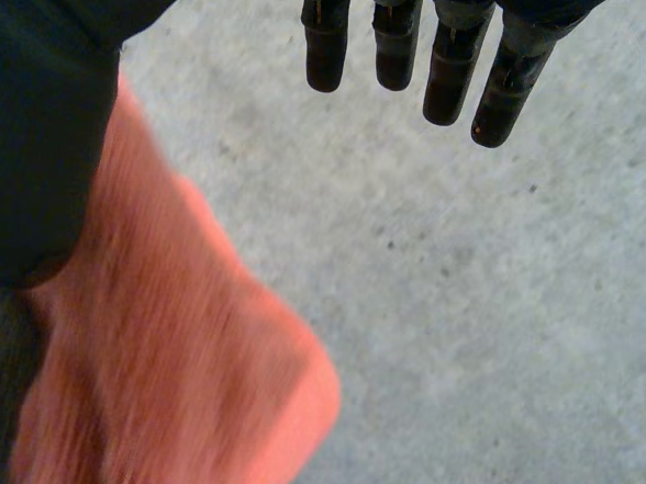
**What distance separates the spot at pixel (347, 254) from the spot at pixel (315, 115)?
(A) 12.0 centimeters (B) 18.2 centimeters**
B

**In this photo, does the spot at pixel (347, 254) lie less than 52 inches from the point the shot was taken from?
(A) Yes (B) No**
A

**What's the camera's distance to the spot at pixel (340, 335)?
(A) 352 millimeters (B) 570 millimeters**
B

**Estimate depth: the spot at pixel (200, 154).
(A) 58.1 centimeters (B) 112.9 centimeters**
A

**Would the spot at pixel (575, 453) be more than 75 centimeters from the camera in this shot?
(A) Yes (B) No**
B

